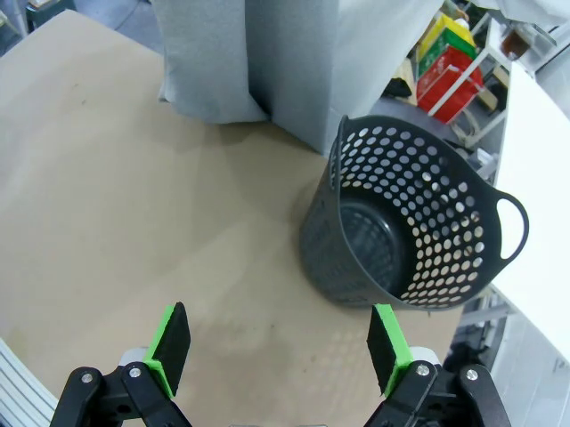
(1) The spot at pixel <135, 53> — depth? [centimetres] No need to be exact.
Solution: 57cm or so.
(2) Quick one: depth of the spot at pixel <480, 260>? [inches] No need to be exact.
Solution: It's roughly 15in from the lens.
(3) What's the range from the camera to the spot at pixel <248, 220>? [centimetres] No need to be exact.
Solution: The depth is 50cm.
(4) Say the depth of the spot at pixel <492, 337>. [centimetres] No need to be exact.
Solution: Its depth is about 158cm.
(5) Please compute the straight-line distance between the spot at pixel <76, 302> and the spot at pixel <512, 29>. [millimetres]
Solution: 2183mm
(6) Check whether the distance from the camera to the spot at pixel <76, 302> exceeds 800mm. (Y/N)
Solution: N
